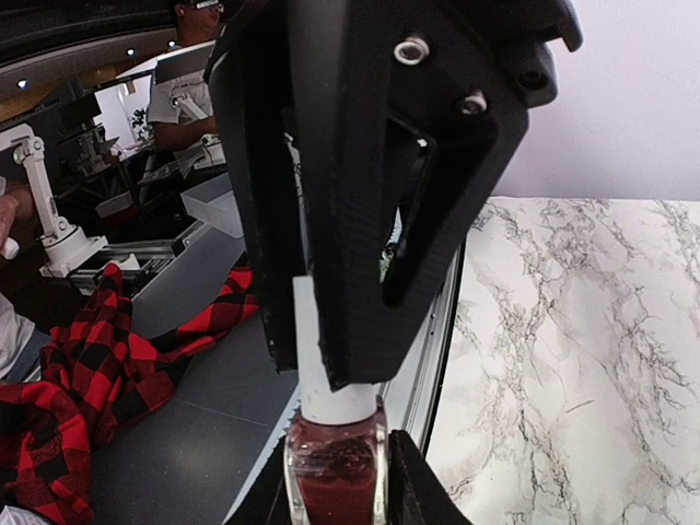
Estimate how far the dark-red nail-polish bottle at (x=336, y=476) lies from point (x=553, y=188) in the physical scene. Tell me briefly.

About 25.9 in apart.

